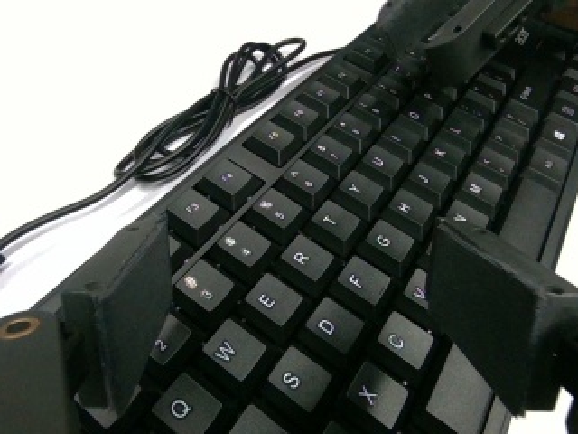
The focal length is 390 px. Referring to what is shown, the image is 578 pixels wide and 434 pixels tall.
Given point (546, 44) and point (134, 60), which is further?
point (546, 44)

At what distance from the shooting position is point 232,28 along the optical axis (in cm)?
25.0

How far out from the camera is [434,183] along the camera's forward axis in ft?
0.519

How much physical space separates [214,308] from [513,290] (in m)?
0.077

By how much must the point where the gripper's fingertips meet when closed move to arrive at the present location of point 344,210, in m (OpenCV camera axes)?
(0.017, -0.010, 0.029)

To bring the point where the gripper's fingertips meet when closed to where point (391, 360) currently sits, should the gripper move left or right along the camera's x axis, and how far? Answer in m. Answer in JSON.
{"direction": "right", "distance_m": 0.027}

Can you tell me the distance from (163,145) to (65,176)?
0.044 metres

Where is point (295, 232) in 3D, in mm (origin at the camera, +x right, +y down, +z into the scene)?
(2, 5, 140)

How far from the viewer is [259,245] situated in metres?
0.129

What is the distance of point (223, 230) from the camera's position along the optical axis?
0.133 meters

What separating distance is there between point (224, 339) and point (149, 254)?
41 mm

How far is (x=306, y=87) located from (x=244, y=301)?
11.3cm

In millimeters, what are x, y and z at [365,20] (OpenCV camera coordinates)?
(51, -132, 266)

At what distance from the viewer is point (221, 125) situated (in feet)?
0.594

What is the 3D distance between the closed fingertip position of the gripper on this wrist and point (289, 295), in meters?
0.018

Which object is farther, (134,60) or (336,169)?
(134,60)

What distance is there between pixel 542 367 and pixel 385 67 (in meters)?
0.175

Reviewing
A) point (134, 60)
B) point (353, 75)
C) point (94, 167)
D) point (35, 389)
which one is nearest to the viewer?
point (35, 389)

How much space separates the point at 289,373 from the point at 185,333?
31mm

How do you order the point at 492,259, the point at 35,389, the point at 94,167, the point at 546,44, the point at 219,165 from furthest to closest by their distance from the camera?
the point at 546,44 → the point at 94,167 → the point at 219,165 → the point at 492,259 → the point at 35,389

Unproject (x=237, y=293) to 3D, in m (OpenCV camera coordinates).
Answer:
(-0.016, 0.024, 0.120)

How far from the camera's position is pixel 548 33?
25.3 centimetres

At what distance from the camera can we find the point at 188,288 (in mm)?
117

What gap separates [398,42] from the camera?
0.597 feet

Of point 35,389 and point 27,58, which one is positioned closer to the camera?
point 35,389

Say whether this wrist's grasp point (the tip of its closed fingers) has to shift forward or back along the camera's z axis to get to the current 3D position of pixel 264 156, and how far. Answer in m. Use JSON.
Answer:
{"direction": "forward", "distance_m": 0.045}

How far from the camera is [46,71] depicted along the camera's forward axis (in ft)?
0.663
